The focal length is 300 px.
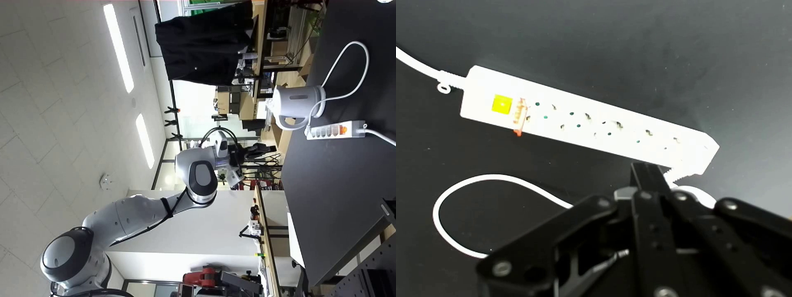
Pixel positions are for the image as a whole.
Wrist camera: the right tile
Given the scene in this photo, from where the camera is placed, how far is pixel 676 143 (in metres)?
0.408

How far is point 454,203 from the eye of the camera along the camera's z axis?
1.402 ft

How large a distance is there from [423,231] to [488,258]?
426mm

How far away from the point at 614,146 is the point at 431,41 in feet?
0.785

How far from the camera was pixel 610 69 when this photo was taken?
0.369m

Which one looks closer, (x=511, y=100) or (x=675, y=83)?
(x=511, y=100)

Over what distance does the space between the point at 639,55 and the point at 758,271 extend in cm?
32.4

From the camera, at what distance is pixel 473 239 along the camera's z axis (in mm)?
466

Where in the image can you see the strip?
(597, 120)

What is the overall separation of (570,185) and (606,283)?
0.367 metres

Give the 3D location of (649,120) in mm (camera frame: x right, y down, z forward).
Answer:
(74, -37, 400)

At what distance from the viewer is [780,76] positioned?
0.416m

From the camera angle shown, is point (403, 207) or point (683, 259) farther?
point (403, 207)

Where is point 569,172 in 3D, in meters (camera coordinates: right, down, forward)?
(-0.035, 0.035, 0.435)

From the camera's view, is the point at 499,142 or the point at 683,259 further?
the point at 499,142

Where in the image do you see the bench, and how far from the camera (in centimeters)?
(614,49), 35.8 centimeters

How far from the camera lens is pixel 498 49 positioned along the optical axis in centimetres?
33.6

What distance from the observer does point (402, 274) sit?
18.81 inches

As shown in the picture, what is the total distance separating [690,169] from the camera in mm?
414
